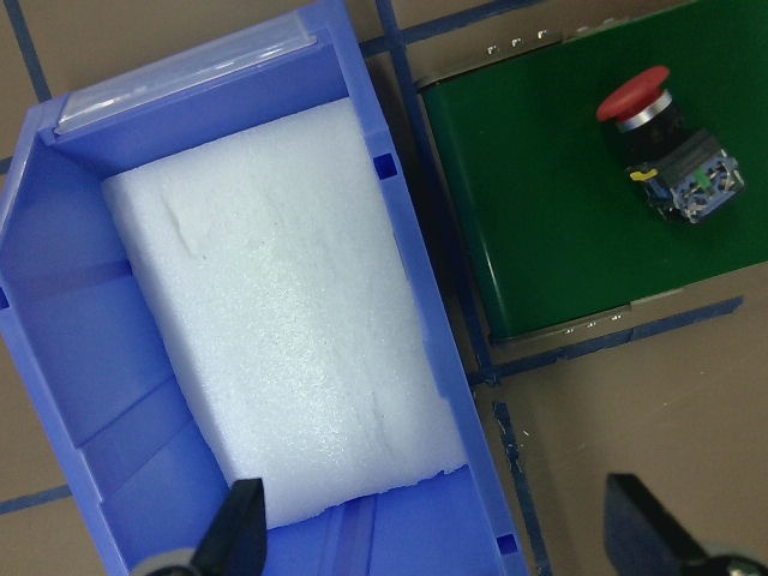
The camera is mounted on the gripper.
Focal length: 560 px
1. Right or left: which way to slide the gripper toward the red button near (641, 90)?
right
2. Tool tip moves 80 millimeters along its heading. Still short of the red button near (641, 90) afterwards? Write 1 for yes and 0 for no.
1
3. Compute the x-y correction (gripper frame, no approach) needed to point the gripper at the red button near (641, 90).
right 115 millimeters, up 144 millimeters
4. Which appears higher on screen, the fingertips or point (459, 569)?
the fingertips
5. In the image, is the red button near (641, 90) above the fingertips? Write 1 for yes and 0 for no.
1
